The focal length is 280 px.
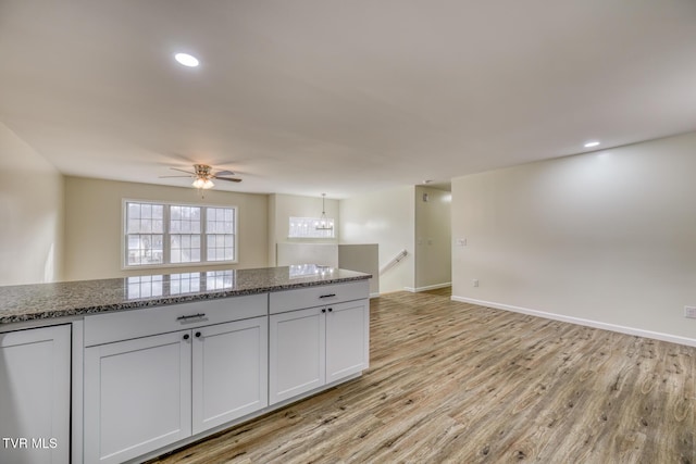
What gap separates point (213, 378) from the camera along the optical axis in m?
1.78

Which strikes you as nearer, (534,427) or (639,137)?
(534,427)

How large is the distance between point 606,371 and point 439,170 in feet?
11.3

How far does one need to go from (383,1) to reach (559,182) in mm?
4115

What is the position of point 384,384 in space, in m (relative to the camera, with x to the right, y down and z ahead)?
(0.32, 1.32, 2.47)

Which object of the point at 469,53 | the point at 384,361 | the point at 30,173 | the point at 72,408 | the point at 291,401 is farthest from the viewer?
the point at 30,173

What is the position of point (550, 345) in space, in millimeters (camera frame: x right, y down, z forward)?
(2367, 1320, 3314)

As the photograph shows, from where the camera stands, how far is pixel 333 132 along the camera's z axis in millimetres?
3162

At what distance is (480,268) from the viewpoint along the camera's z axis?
5.19 meters

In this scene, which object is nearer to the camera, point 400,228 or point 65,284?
point 65,284

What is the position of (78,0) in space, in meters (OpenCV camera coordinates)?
(-1.31, -1.13, 1.38)

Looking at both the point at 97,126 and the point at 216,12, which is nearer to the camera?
the point at 216,12

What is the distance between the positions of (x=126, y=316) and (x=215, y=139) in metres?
2.47

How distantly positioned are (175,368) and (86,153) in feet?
13.0

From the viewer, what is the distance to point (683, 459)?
1.65 metres

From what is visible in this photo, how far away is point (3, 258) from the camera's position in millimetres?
2957

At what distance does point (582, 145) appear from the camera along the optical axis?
3621mm

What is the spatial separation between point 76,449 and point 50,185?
488cm

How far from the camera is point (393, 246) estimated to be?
6.98m

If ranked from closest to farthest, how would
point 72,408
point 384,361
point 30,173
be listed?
point 72,408 < point 384,361 < point 30,173

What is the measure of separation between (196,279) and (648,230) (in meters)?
5.08

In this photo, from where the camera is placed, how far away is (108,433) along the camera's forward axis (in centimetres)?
148

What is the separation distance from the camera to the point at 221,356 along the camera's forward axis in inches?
71.1
